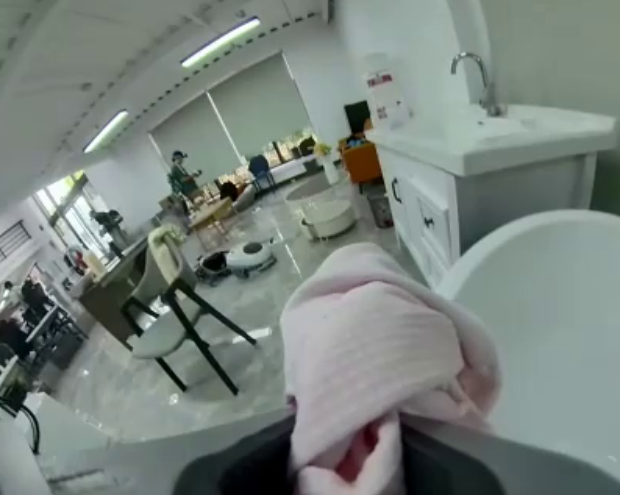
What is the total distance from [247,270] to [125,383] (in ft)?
5.172

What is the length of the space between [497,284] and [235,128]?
6158 mm

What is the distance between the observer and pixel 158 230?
3.997ft

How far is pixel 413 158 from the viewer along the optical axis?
691 mm

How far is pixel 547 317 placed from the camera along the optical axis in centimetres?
29.5

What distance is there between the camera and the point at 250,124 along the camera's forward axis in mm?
5312

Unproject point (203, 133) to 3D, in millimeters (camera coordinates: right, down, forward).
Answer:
(-2527, -2759, 5386)

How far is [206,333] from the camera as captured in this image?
1.761m

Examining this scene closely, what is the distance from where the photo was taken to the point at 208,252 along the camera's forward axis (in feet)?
12.198

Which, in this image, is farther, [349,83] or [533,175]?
[349,83]

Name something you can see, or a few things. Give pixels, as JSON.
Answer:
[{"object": "cloth", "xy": [369, 363]}]

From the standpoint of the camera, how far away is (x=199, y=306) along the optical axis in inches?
46.23

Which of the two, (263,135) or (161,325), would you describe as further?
(263,135)

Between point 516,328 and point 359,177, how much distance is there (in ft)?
9.241

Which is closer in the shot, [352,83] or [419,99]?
[419,99]

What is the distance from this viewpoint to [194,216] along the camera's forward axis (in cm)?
368.2

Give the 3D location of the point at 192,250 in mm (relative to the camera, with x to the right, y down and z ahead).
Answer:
(-2181, 8, 4269)

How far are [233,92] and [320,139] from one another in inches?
88.24
